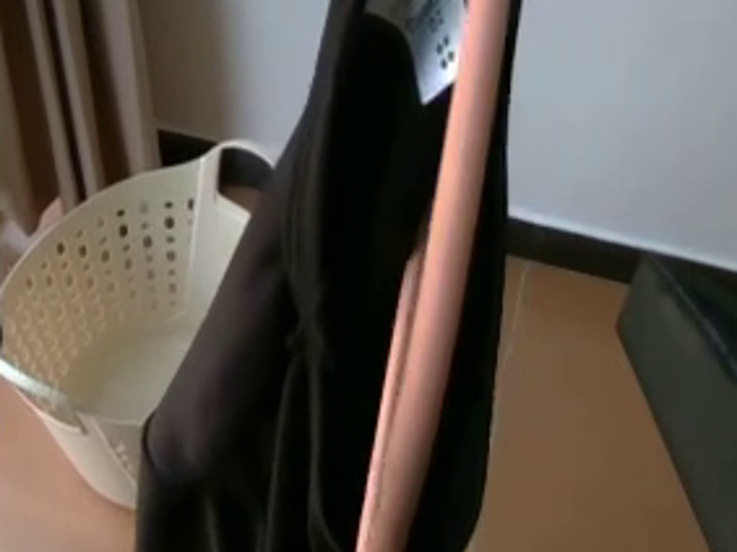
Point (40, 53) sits 1.2 m from the camera.
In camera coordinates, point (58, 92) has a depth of 1.2 m.
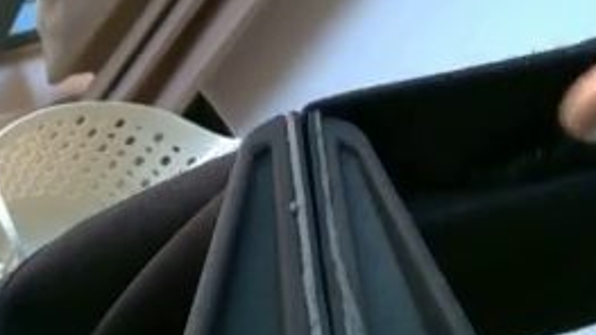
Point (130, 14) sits 1.3 m from the camera.
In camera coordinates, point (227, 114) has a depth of 1.6 m.
